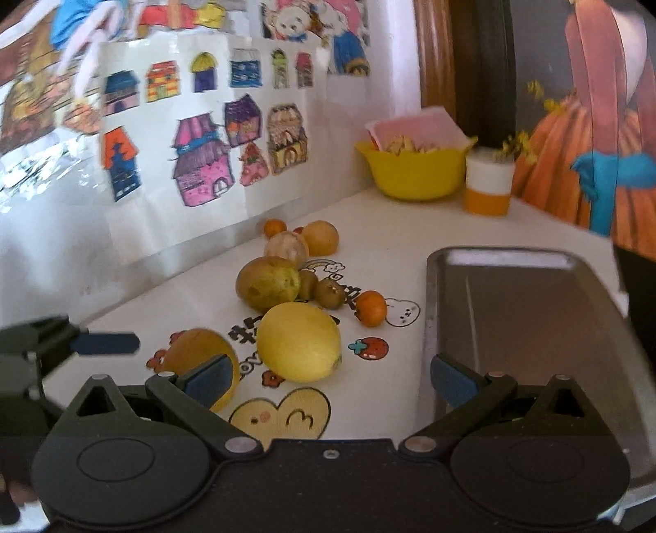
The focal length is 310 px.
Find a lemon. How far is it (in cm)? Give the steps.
Pixel: (299, 341)
Opposite edges: (256, 342), (340, 342)
Apparent size = 340 − 256 = 84 px
True size ≈ 5.8 cm
Depth = focal length × true size / apparent size = 310 × 5.8 / 84 = 21.4 cm
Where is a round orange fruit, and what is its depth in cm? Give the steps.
Pixel: (370, 304)
Opposite edges: (371, 290), (371, 327)
Apparent size = 327 − 290 = 37 px
True size ≈ 3.1 cm
Depth = focal length × true size / apparent size = 310 × 3.1 / 37 = 26.0 cm
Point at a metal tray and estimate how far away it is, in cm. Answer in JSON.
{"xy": [534, 315], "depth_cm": 24.7}
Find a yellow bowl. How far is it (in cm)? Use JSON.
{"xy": [413, 176], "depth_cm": 46.3}
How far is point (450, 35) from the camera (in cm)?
42.9
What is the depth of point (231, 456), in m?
0.051
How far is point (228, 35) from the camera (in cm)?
28.0
